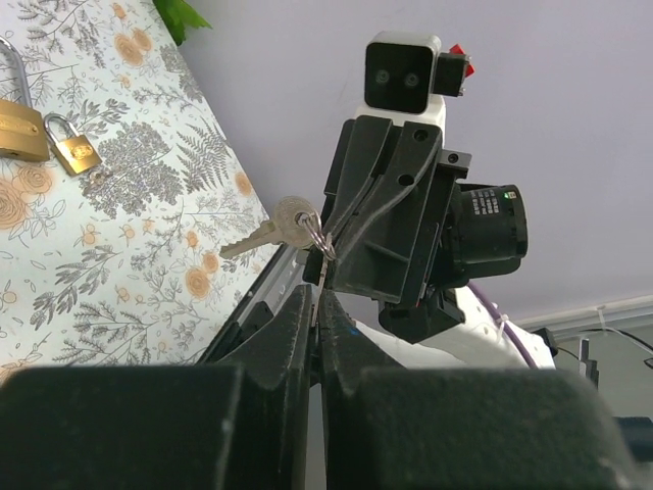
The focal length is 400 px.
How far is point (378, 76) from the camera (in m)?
0.24
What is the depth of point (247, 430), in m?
0.04
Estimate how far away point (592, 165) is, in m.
0.56
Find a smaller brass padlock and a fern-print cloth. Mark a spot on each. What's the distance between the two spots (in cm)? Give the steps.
Smaller brass padlock: at (76, 152), depth ≈ 37.7 cm
Fern-print cloth: at (116, 278), depth ≈ 39.0 cm
Offset across the image ≈ 12.5 cm
Depth offset = 39.0 - 37.7 = 1.3 cm
Total distance = √(offset across the image² + depth offset²) = √(12.5² + 1.3²) = 12.6 cm
